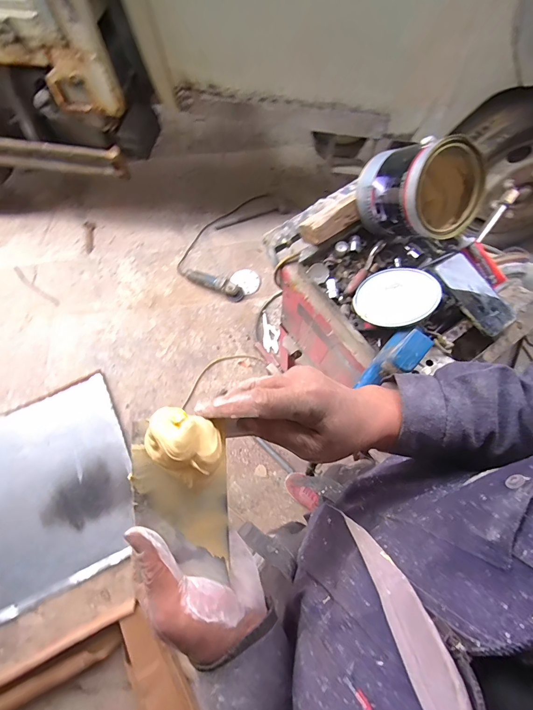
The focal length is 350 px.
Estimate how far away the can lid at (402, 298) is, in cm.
65.2
